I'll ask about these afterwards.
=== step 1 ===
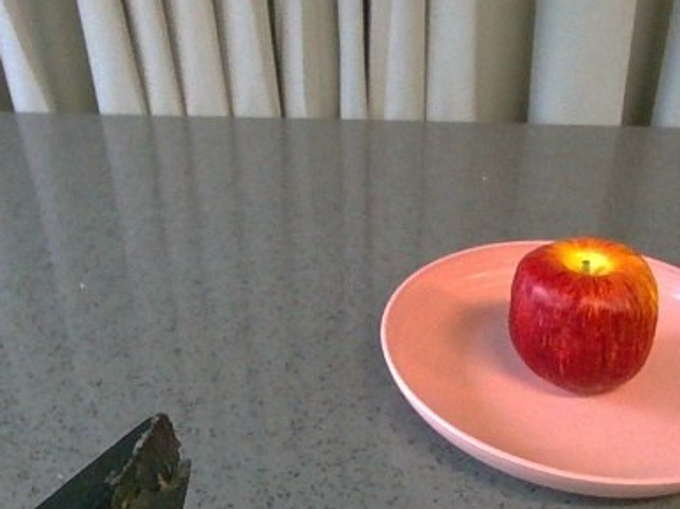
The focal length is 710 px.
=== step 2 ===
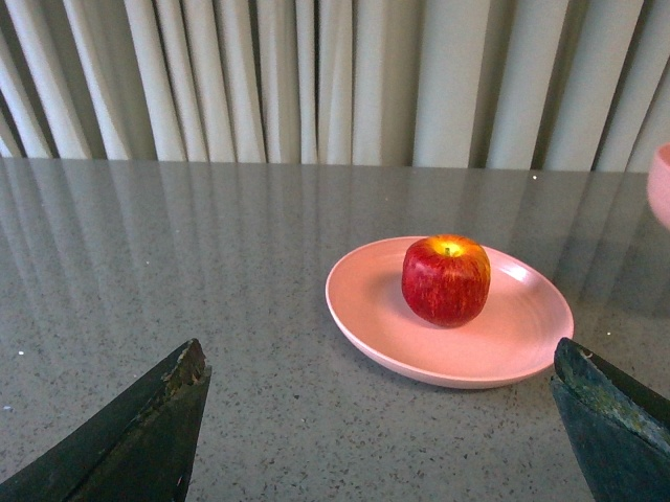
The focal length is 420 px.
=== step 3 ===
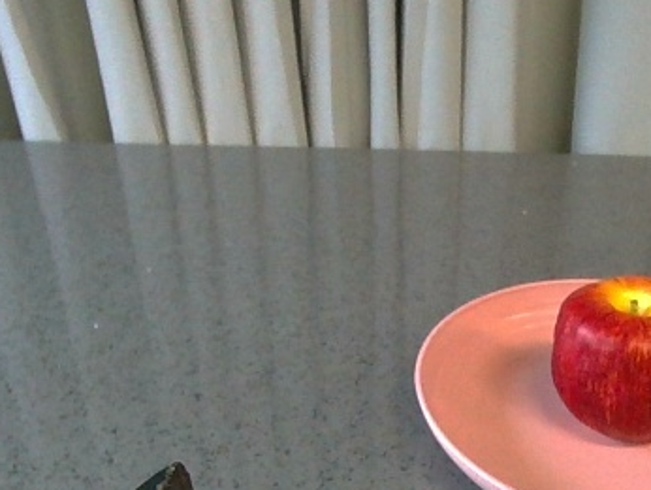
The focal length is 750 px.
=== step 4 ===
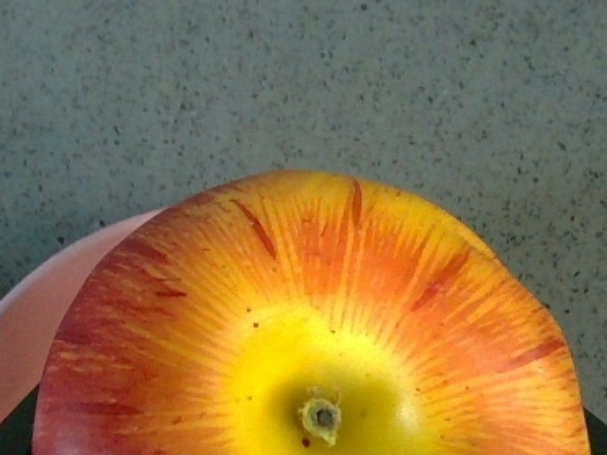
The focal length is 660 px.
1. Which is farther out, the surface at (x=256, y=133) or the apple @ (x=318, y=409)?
the surface at (x=256, y=133)
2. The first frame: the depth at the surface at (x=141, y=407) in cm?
around 34.0 cm
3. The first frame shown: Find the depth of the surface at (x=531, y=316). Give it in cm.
around 31.2 cm
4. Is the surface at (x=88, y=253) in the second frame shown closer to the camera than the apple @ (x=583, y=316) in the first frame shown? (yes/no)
no
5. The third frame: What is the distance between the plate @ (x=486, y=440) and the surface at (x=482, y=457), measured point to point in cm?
around 1.6 cm
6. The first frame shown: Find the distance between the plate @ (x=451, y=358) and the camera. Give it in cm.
around 35.6 cm
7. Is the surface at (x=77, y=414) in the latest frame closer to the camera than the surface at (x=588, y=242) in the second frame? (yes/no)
yes
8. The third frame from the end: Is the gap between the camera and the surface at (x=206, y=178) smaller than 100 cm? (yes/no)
yes
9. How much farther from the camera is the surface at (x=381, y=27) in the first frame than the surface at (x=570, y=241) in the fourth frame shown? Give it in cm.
43.5 cm
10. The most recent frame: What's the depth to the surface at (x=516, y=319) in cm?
around 7.7 cm
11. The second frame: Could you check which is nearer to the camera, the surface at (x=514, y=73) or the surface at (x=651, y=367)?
the surface at (x=651, y=367)
